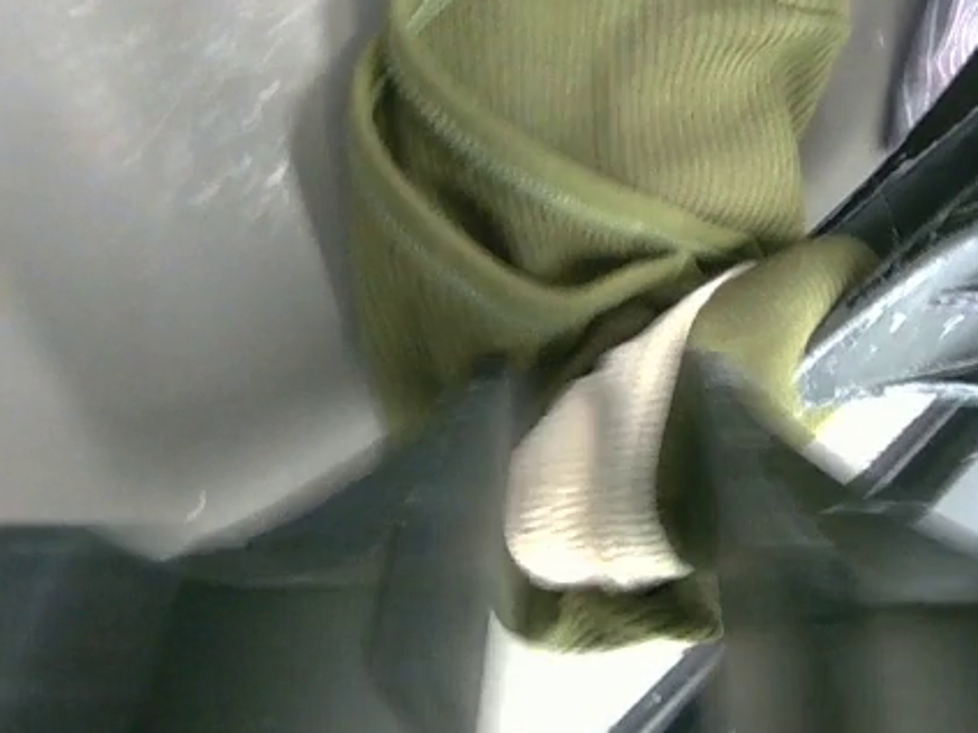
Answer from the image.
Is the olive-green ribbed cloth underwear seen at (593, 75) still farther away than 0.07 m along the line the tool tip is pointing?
No
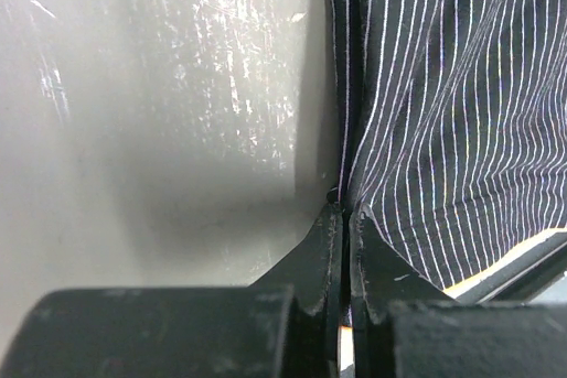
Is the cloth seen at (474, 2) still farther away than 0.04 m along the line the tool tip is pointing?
Yes
